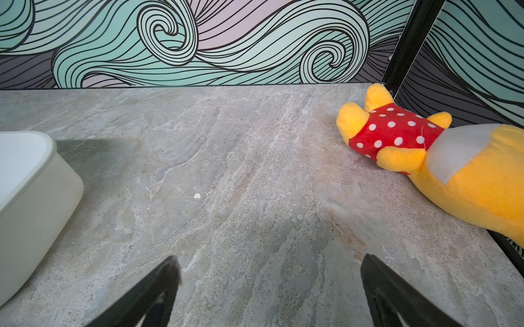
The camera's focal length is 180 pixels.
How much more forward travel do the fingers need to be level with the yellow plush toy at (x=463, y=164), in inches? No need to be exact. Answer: about 3 in
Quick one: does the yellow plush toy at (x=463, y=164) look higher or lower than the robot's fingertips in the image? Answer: higher
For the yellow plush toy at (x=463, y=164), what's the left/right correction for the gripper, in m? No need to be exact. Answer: right 0.17 m
